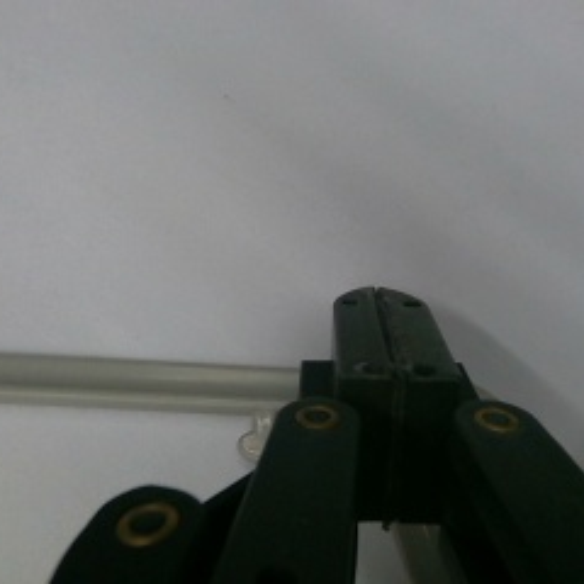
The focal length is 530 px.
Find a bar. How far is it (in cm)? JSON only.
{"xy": [49, 373], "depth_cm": 11.7}
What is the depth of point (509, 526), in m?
0.05
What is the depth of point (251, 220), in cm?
12.7
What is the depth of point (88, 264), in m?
0.12
